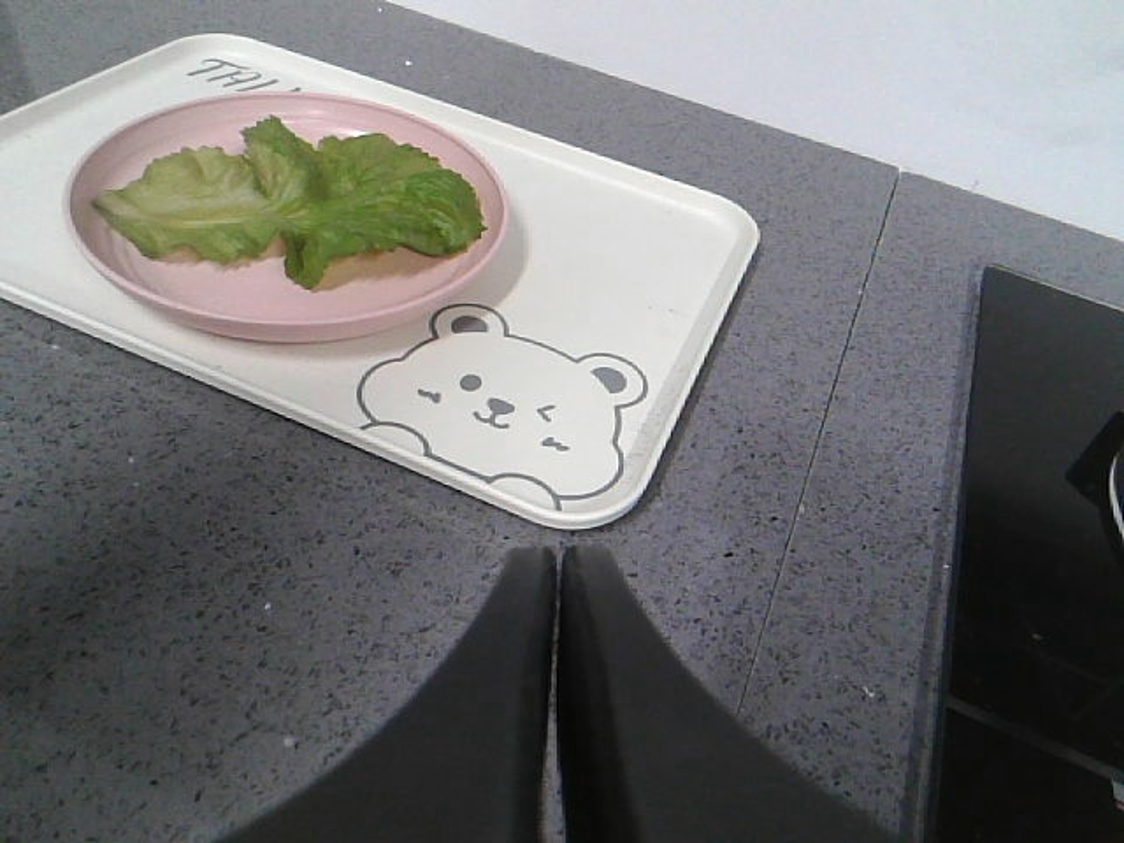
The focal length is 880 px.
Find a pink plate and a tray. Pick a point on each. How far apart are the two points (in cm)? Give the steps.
Pink plate: pixel (369, 294), depth: about 40.2 cm
Tray: pixel (533, 394), depth: about 37.8 cm
Gap in the image plane: about 8.8 cm
Depth gap = 40.2 - 37.8 = 2.4 cm
Distance = sqrt(gap in the image plane^2 + depth gap^2) = sqrt(8.8^2 + 2.4^2) = 9.1 cm
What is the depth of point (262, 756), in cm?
25.2
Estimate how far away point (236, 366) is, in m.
0.362
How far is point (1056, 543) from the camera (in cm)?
35.6
